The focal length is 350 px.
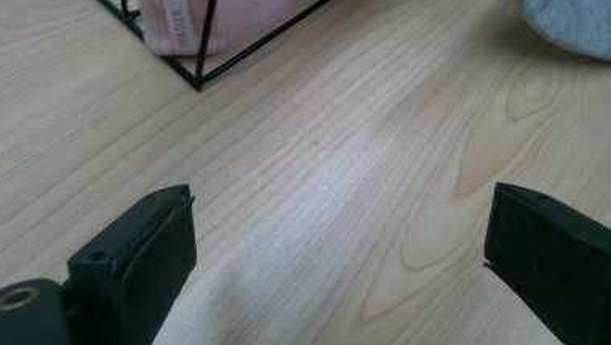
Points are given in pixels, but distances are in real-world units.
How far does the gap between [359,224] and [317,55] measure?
9.8cm

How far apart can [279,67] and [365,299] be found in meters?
0.12

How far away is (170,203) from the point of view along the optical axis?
0.08m

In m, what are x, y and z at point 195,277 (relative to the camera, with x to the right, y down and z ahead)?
(-0.043, 0.041, 0.134)

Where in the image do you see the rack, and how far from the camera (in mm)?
[194,80], 173 mm

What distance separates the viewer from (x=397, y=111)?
0.579ft

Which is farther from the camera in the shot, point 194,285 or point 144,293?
point 194,285

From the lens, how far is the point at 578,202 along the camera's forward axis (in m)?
0.16

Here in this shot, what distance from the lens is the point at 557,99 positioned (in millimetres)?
186

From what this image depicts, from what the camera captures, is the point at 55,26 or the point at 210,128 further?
the point at 55,26

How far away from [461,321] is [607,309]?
7.7 centimetres

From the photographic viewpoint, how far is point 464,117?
0.582 ft

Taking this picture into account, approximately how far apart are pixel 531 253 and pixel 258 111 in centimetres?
12.9

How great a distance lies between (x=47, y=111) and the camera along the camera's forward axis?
6.45 inches

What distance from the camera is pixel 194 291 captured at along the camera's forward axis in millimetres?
132

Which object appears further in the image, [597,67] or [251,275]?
[597,67]

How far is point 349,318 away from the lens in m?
0.13

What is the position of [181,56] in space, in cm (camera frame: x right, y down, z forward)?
(-6.5, -6.1, 18.2)
